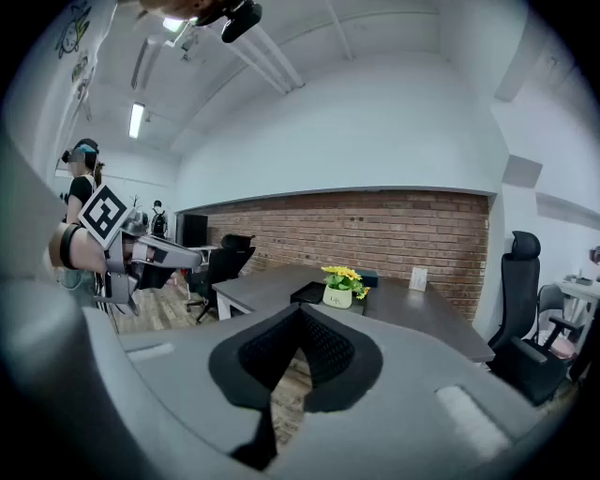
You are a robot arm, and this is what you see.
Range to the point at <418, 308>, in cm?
48.7
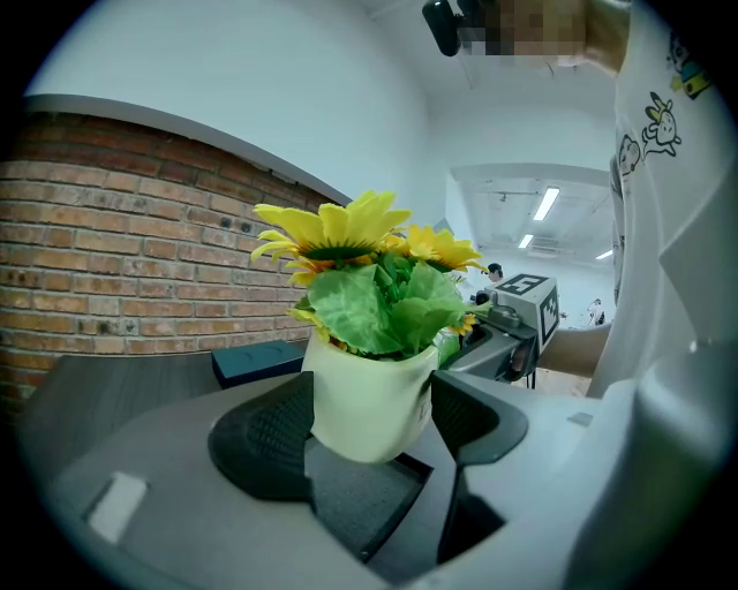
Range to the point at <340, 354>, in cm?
7.8
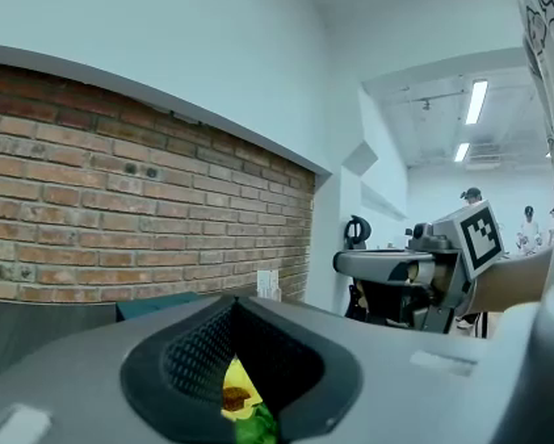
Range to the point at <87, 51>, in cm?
24.4
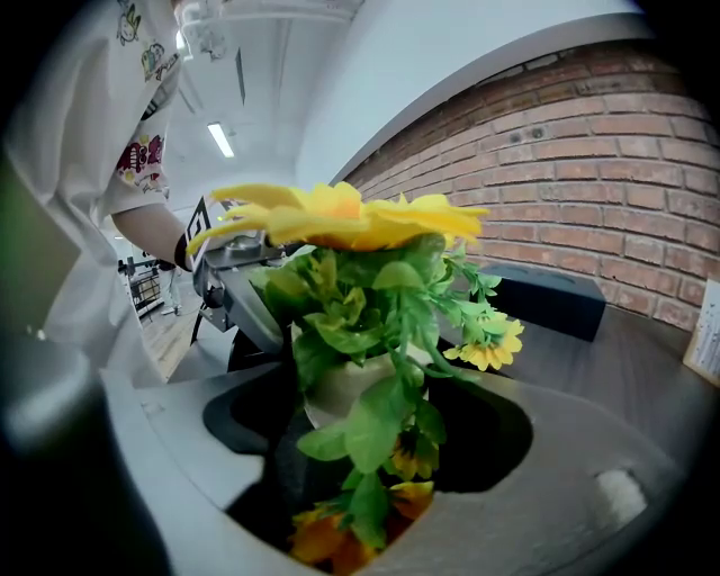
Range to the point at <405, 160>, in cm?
73.3
